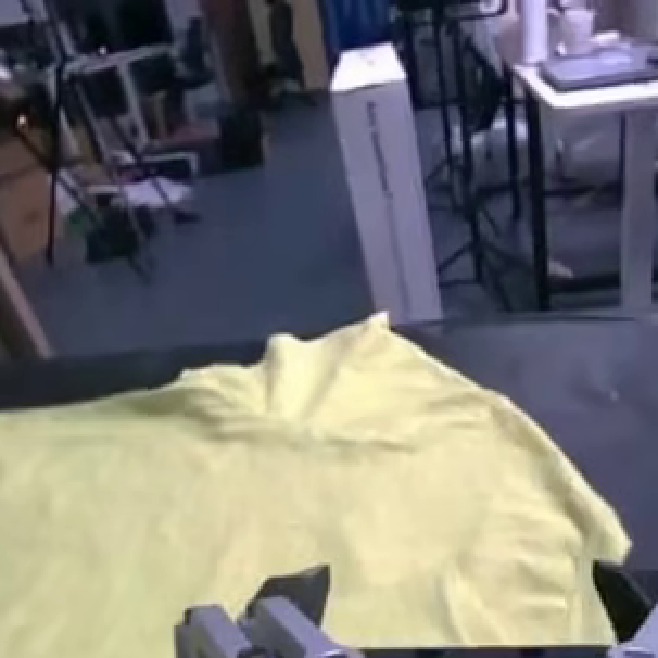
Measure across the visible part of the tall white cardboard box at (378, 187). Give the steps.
Physical span ≈ 11.9 cm
Edge pixels: (349, 193), (422, 179)
Span in the image = sqrt((422 - 349)^2 + (193 - 179)^2) = 74 px
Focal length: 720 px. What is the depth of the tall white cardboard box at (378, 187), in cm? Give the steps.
Distance from the camera = focal length * physical span / span in the image = 720 * 11.9 / 74 = 115.8 cm
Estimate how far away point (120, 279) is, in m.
2.940
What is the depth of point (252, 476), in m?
0.394
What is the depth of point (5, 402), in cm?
49.1
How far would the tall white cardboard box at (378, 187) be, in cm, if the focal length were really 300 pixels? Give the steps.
Distance from the camera = focal length * physical span / span in the image = 300 * 11.9 / 74 = 48.2 cm
